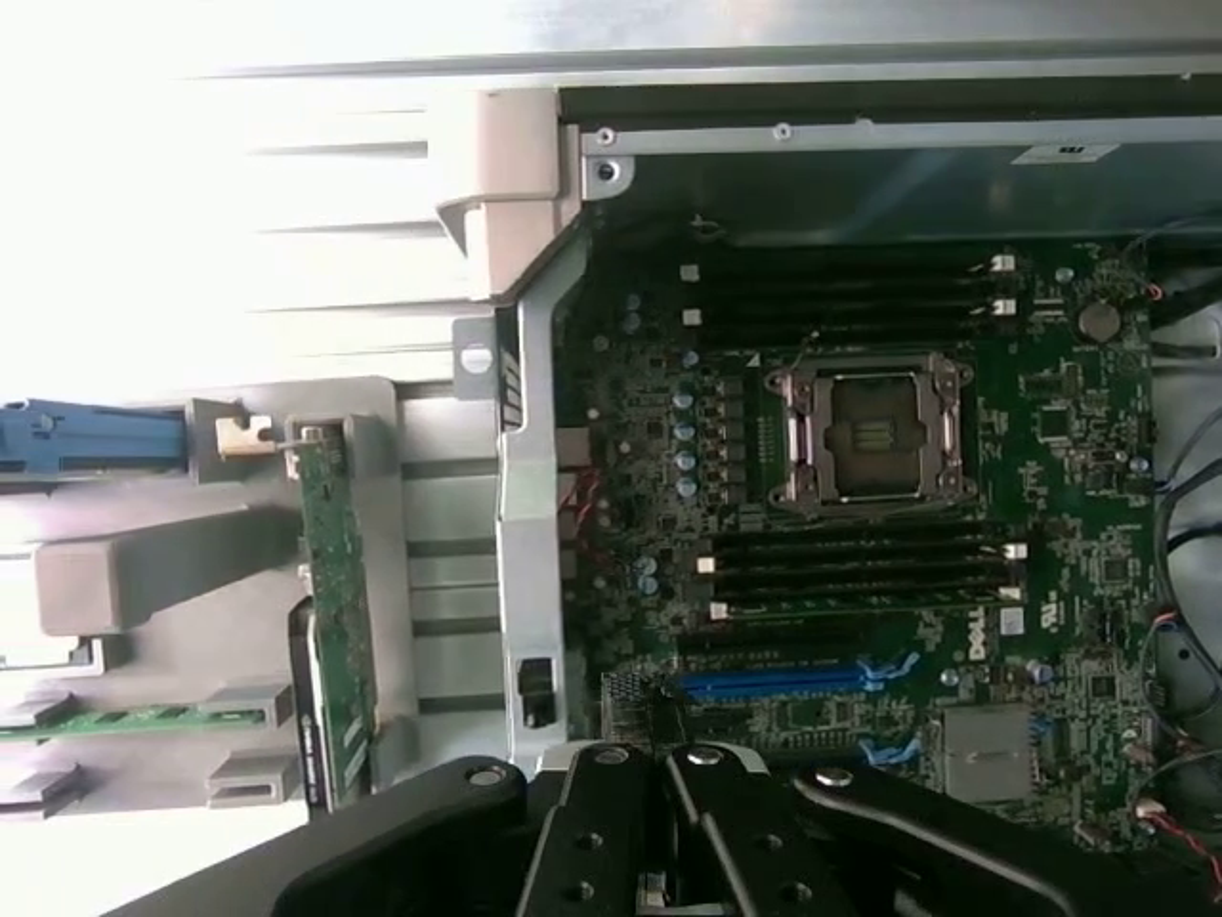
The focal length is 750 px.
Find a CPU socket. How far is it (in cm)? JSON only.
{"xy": [871, 421], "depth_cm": 36.1}
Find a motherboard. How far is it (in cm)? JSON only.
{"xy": [860, 482], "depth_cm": 36.1}
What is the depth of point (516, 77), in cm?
37.0
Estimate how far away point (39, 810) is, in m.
0.344
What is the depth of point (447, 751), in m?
0.379
